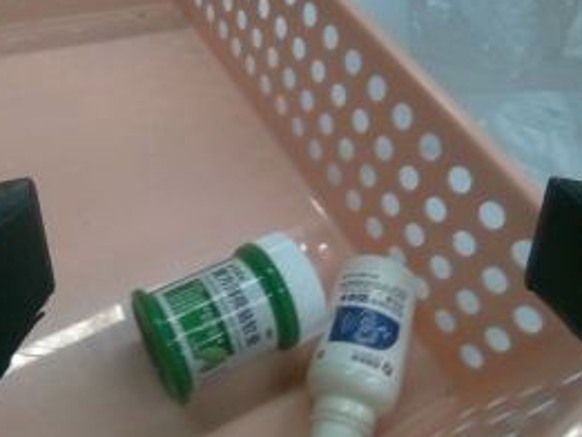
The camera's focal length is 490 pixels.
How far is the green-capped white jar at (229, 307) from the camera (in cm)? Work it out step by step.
Physical size ~ 3.2 cm
Edge pixels: (212, 265), (251, 358)
Size in pixels = sqrt((251 - 212)**2 + (358 - 265)**2) = 101 px
Depth = focal length * physical size / size in pixels = 490 * 3.2 / 101 = 15.5 cm
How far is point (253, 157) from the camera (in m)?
0.232
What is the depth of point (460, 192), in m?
0.154
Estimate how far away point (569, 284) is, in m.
0.077
